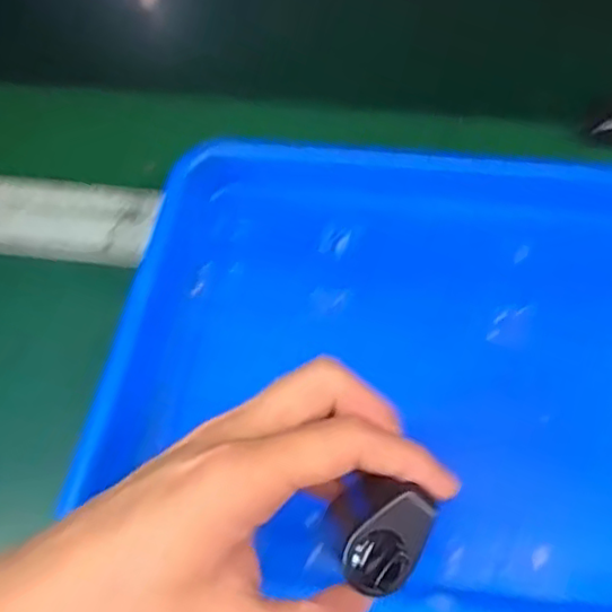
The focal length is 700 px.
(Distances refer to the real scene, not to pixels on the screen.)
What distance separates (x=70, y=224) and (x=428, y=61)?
2.128 feet

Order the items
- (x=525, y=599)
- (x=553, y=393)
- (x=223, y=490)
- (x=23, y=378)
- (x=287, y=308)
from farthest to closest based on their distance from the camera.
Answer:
(x=23, y=378) > (x=287, y=308) > (x=553, y=393) > (x=525, y=599) > (x=223, y=490)

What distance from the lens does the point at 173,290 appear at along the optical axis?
0.407 meters

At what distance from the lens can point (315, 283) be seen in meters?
0.405

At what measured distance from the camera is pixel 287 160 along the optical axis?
431 mm

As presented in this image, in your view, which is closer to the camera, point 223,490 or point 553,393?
point 223,490

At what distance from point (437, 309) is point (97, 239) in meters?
0.237

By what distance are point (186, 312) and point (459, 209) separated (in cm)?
16.8

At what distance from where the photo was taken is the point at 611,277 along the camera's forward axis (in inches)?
15.09

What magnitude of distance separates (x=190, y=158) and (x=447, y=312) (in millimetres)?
178

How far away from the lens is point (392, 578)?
0.240 meters

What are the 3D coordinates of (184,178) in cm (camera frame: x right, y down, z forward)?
(-7.0, -7.6, 42.2)

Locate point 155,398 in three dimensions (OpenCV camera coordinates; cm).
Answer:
(-7.8, 4.8, 38.7)

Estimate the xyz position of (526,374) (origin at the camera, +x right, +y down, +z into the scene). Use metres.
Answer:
(0.118, 0.036, 0.366)

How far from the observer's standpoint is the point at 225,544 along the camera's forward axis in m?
0.225

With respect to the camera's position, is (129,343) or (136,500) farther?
(129,343)

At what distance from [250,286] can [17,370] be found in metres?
0.201

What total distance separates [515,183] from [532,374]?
0.116 metres

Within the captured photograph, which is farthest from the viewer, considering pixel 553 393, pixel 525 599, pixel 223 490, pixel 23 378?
pixel 23 378

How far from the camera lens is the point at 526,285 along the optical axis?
0.387 metres

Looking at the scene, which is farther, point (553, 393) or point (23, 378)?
point (23, 378)

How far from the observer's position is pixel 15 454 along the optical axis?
53.6cm

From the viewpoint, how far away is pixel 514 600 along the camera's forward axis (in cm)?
32.5
